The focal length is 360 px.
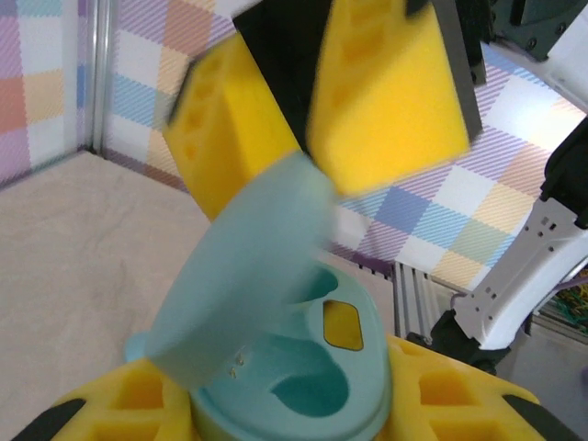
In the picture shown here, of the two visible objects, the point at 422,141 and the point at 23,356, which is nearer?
the point at 422,141

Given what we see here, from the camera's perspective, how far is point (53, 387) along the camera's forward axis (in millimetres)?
385

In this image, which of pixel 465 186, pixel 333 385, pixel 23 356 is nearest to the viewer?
pixel 333 385

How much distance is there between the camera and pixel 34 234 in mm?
542

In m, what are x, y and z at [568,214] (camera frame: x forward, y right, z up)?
(0.358, 0.280, 0.007)

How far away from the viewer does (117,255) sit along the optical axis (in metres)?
0.56

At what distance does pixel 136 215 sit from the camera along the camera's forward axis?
65.7cm

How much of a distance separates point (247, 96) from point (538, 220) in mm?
393

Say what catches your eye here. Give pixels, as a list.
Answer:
- lid (239,285)

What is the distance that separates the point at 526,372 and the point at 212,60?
2.558 ft

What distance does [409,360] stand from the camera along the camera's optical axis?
0.237 feet

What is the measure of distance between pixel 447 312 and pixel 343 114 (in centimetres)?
49.3

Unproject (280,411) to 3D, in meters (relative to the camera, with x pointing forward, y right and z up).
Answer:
(0.058, -0.001, -0.031)

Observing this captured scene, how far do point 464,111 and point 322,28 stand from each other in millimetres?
71

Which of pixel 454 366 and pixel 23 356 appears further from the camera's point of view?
pixel 23 356

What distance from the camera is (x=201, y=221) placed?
2.314 feet

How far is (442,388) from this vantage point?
68 mm

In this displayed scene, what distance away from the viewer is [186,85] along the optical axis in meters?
0.12
